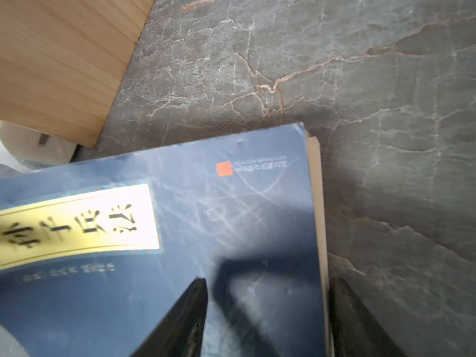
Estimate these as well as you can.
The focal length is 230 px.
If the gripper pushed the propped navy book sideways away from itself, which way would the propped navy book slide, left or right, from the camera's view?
Left

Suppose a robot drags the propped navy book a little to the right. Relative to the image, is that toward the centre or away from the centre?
Toward the centre

